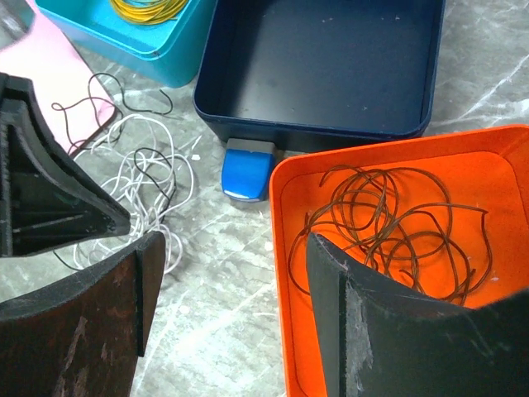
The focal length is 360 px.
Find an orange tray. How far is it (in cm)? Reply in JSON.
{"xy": [493, 165], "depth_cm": 27.8}
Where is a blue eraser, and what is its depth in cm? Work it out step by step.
Location: (250, 155)
Edges: (243, 200), (253, 140)
Span in pixels = √((253 − 243)² + (200 − 140)²) = 61 px
Actual span ≈ 5.2 cm
Distance = focal length × actual span / span in pixels = 360 × 5.2 / 61 = 30.7 cm
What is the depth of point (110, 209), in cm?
25.3
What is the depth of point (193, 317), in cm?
31.6
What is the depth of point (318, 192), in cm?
30.8
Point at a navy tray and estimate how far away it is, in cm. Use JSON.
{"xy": [318, 74], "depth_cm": 33.3}
